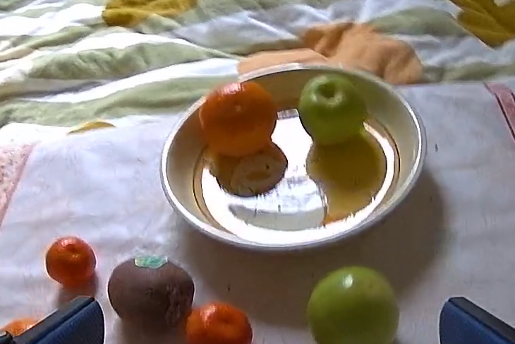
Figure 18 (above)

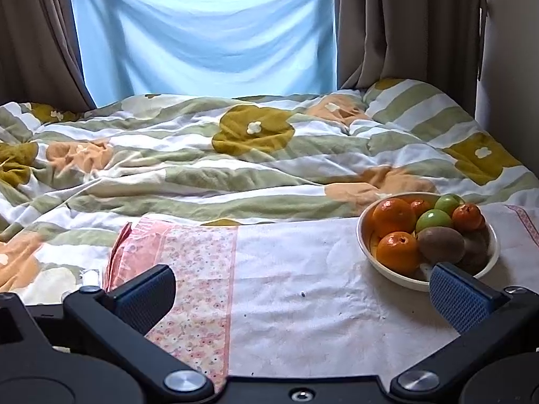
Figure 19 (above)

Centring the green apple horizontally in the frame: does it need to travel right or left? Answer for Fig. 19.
Left
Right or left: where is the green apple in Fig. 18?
Right
